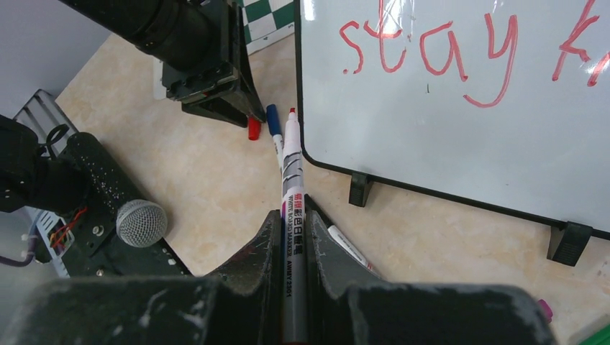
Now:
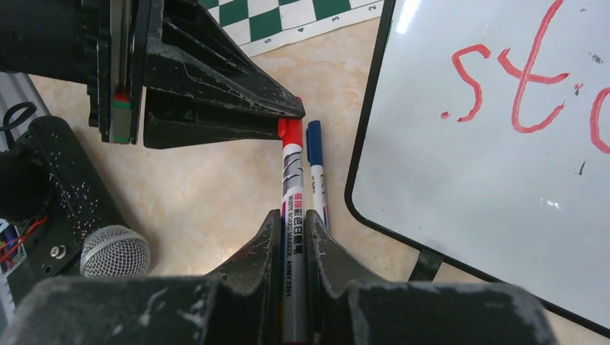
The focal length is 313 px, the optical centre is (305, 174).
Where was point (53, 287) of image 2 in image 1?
on the gripper
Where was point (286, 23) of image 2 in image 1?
[254, 35]
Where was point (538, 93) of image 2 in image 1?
[390, 44]
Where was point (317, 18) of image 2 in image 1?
[277, 27]
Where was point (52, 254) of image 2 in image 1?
[94, 232]
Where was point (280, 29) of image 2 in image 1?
[251, 40]
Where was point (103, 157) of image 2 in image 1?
[125, 158]
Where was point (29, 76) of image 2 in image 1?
[61, 108]
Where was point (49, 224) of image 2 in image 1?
[89, 212]
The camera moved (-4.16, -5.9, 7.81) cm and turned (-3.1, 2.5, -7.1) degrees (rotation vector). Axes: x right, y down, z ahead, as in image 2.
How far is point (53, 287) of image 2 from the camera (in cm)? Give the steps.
Match in image 1: it moves with the camera, so can't triangulate
Depth by eye ≈ 3.5 cm
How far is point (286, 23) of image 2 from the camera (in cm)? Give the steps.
Match in image 1: (254, 35)
Lens distortion: small
Corrected for the turn = (254, 35) rotated by (3.1, -2.5, 7.1) degrees = (258, 7)
Parallax in x = 258 − 286 = -28 px
Pixels from centre = 258 − 305 = -47 px
Depth = (focal length × move right − pixels from centre × move ahead) ÷ parallax = (313 × (-4.16) − (-47) × 7.81) ÷ (-28) = (-1302.08 − (-367.07)) ÷ (-28) = -935.01 ÷ (-28) = 33.4 cm
